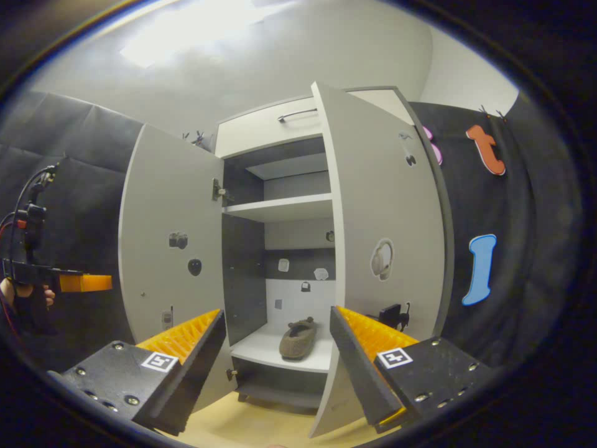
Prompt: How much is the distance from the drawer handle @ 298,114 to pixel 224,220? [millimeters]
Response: It's about 357 mm.

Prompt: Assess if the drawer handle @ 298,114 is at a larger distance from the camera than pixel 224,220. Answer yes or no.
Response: No

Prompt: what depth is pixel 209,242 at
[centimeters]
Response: Somewhere near 40.5 cm.

